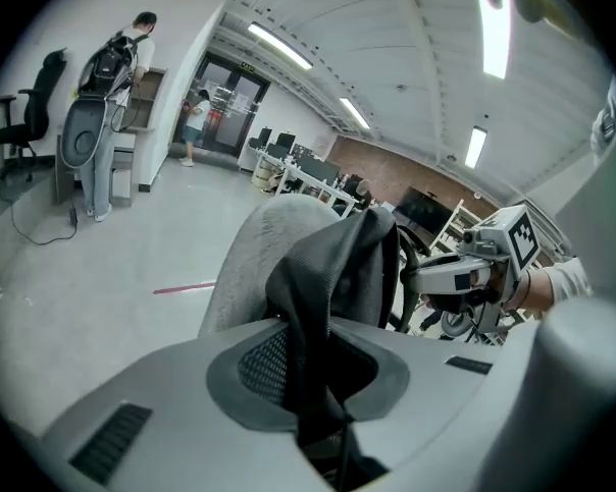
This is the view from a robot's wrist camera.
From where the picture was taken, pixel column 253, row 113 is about 3.1 m away.
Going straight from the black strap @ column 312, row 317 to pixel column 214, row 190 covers 2.6 m.
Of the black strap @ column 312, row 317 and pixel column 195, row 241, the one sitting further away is pixel column 195, row 241.
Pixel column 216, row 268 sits 1.0 m from the camera.
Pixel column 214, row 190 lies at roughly 2.1 m from the camera.
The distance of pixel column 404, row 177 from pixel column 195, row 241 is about 4.8 m.
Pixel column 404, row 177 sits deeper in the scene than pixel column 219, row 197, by 1.6 m.
